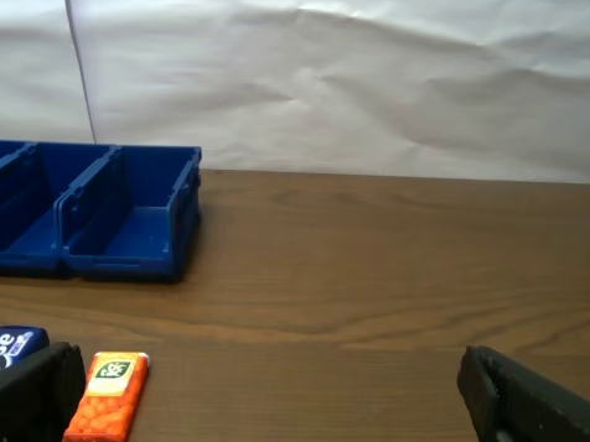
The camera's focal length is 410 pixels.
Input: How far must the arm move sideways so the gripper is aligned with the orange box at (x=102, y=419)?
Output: Looks like 4.2 in left.
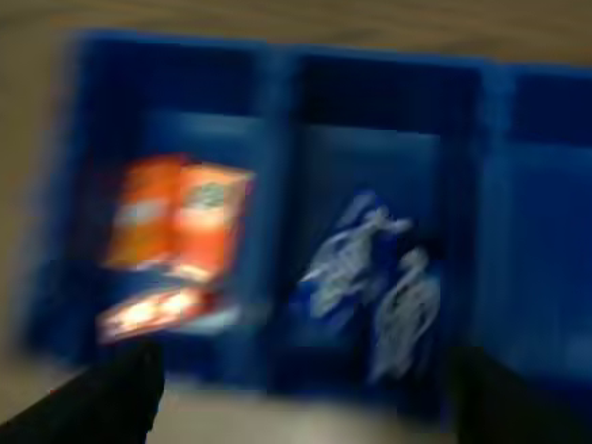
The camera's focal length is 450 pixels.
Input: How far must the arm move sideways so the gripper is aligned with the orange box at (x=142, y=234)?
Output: Looks like 3.6 in left.
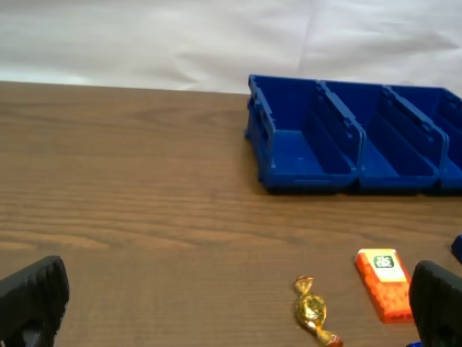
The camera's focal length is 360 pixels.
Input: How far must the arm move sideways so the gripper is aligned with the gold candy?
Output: Looks like 2.1 in right.
